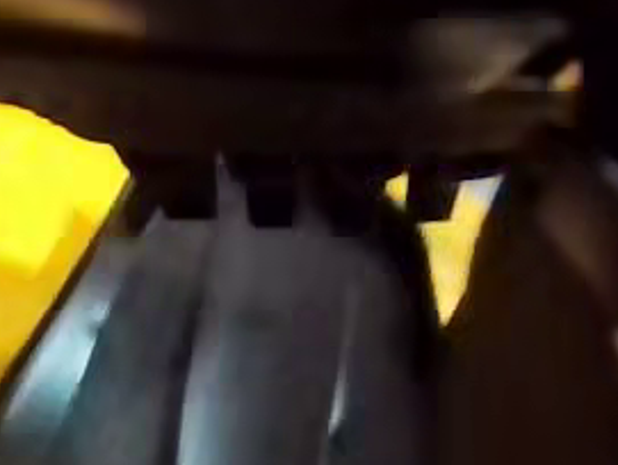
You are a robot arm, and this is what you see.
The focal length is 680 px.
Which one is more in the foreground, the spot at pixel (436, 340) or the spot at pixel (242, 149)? the spot at pixel (242, 149)
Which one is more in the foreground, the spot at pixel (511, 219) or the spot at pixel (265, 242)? the spot at pixel (511, 219)
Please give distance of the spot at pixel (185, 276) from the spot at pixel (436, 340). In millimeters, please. 36 millimetres
